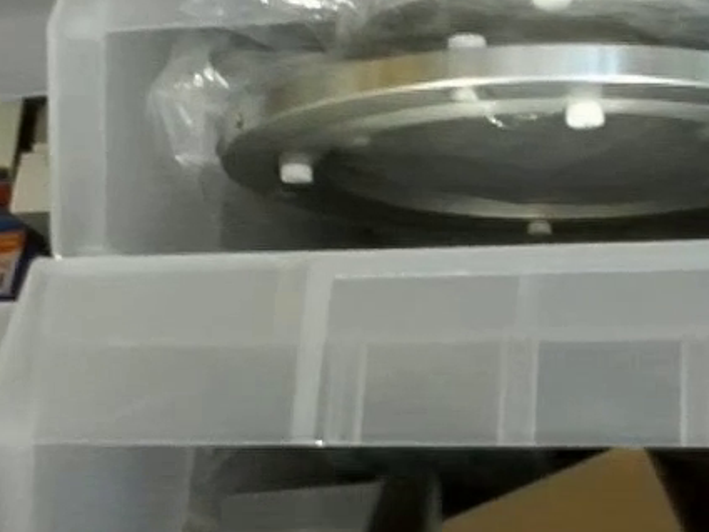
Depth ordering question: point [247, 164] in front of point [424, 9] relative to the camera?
No

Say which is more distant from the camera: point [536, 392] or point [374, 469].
Point [374, 469]

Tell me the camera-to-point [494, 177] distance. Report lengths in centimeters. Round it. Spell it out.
Thirty-seven centimetres

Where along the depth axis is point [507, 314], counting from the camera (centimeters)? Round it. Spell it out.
Twenty-nine centimetres

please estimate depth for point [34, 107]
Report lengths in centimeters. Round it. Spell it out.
Fifty-three centimetres

